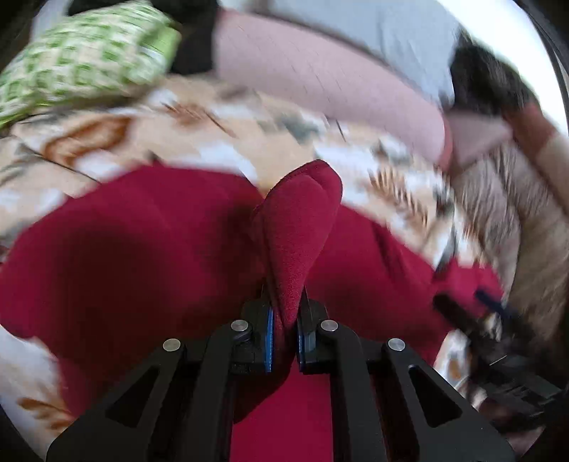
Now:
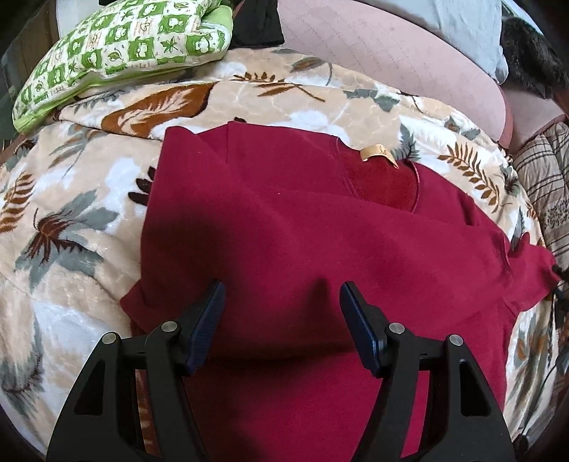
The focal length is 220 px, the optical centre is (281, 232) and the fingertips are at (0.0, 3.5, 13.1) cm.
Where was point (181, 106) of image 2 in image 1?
[106, 138]
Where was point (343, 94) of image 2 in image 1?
[256, 124]
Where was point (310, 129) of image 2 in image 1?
[217, 162]
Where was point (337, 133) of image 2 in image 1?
[243, 166]
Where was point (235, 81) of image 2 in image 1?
[159, 111]
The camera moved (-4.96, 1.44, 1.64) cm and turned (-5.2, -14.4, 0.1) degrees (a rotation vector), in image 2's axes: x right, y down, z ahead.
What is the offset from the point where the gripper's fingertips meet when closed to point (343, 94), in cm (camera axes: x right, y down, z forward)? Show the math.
In image 1: (256, 124)
Lens distortion: too large to triangulate
Estimated depth ≈ 24.7 cm
Right of the camera ≈ 8.4 cm
Down from the camera ≈ -18.9 cm
Offset = (right, down, depth) − fingertips = (8.4, -18.9, 24.7) − (0.0, 3.5, 13.1) = (8.4, -22.4, 11.6) cm
Between the fingers? no
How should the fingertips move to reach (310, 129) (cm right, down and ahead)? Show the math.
In image 1: (217, 162)
Lens distortion: too large to triangulate
Estimated depth ≈ 23.8 cm
Right of the camera ≈ 3.4 cm
Down from the camera ≈ -12.2 cm
Offset = (right, down, depth) − fingertips = (3.4, -12.2, 23.8) − (0.0, 3.5, 13.1) = (3.4, -15.7, 10.7) cm
Between the fingers? no
